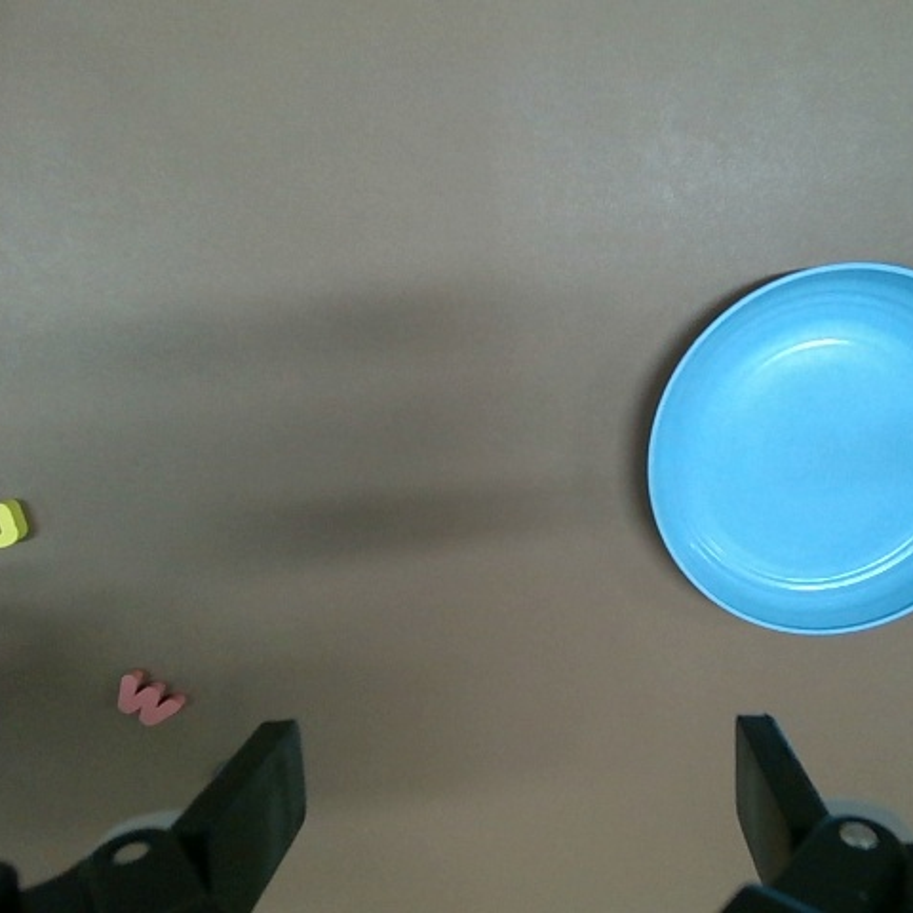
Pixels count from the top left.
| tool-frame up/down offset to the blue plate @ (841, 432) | up 47 mm |
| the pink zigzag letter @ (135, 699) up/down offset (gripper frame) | down 106 mm |
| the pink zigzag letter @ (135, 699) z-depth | 417 mm |
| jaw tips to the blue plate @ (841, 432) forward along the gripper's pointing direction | 233 mm |
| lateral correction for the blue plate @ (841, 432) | right 158 mm |
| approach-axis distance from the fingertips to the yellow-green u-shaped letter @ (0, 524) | 226 mm |
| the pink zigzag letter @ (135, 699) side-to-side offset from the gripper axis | left 235 mm |
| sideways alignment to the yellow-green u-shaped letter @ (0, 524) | left 288 mm |
